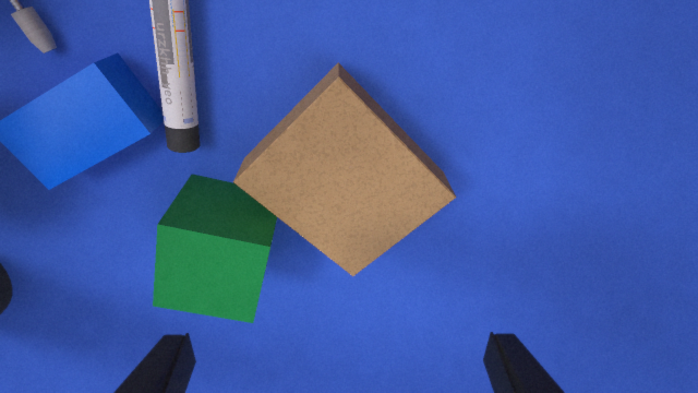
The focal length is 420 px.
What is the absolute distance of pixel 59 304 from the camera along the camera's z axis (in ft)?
1.013

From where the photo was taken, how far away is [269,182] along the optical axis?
0.226 meters

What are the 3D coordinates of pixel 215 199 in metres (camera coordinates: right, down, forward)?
(-0.078, 0.002, 0.242)

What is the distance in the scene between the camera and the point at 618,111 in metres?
0.247

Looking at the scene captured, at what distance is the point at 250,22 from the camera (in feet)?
0.713

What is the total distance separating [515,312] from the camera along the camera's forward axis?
32.6 cm

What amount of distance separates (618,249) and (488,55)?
0.586ft

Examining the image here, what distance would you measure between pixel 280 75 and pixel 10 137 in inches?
5.70

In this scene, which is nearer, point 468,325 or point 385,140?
point 385,140

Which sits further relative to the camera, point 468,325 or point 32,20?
point 468,325

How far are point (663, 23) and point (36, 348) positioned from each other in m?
0.482

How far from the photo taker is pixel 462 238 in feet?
0.950

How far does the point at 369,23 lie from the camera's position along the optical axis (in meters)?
0.219

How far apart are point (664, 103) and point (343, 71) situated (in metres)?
0.192

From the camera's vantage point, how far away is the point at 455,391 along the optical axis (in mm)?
372

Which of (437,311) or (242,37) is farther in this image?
(437,311)

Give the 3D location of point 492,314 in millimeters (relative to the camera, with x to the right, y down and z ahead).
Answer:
(113, 93, 327)
